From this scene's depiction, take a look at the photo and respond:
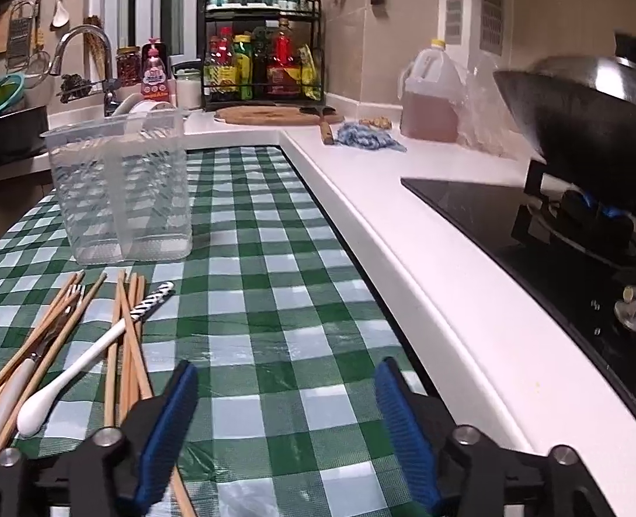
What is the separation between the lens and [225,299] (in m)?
0.30

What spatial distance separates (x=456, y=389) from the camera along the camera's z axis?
18.6 centimetres

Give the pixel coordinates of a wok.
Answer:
(619, 130)

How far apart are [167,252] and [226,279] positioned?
0.08 metres

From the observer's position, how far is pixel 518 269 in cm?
26.6

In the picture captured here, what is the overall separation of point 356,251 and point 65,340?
0.28m

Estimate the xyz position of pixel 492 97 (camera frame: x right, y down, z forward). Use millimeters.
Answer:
(389, -356, 668)

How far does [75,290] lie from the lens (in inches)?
11.08

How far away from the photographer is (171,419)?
0.08m

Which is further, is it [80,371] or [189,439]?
[80,371]

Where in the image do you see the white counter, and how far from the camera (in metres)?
(433, 259), 0.279 metres

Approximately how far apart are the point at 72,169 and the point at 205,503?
1.052ft

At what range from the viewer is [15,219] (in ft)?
2.21

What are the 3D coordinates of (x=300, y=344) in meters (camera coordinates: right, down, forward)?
(-0.013, 0.064, 0.262)

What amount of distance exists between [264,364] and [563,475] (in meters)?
0.21

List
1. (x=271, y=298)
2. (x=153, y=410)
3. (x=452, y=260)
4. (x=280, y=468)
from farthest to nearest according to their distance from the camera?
(x=271, y=298), (x=452, y=260), (x=280, y=468), (x=153, y=410)

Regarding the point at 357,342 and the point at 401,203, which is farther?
the point at 401,203

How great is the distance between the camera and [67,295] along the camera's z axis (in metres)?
0.28

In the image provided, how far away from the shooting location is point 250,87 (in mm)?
1089
